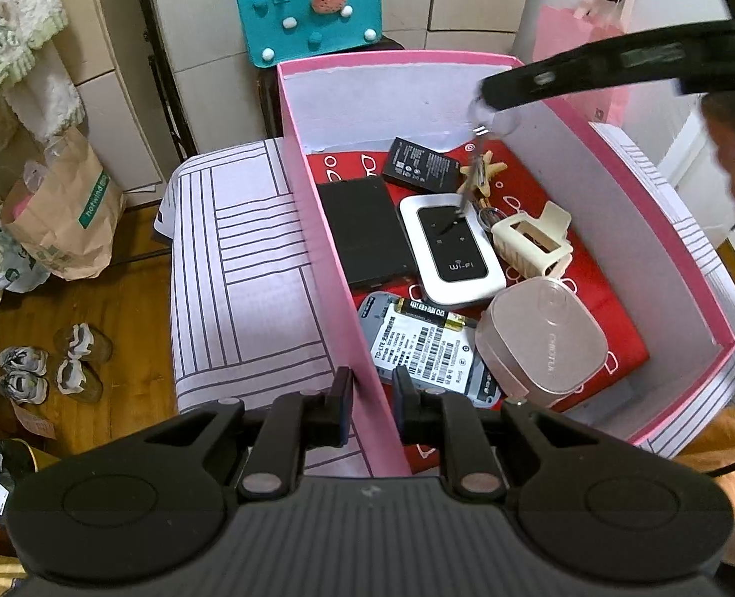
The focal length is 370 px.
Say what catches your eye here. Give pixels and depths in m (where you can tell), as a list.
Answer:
- rounded beige case (544, 341): 0.194 m
- white Wi-Fi router (451, 246): 0.264 m
- pink box (664, 219): 0.178 m
- small black battery (419, 164): 0.309 m
- small key ring (491, 120)
- table (244, 279): 0.264 m

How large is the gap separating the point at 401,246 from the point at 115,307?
1.044 m

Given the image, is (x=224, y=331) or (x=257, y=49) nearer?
(x=224, y=331)

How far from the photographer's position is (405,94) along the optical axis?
0.277 meters

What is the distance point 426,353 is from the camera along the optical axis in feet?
0.749

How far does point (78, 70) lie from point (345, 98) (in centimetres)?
96.6

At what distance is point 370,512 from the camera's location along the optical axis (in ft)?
0.178

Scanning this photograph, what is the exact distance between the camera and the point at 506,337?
0.195 metres

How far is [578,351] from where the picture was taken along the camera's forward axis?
18.9cm

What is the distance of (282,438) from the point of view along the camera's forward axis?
0.072m

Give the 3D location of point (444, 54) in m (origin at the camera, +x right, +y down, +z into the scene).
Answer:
(0.062, -0.195, 0.250)

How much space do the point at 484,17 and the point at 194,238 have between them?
111.7cm

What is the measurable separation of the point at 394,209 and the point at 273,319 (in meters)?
0.117

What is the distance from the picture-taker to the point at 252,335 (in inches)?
9.57

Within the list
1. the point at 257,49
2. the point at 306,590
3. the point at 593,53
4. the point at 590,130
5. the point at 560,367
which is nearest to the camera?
the point at 306,590

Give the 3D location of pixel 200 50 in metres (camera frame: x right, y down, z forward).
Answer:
(-0.406, -0.602, 0.697)

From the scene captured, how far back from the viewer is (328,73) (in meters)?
0.241

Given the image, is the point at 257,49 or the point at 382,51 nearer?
the point at 382,51
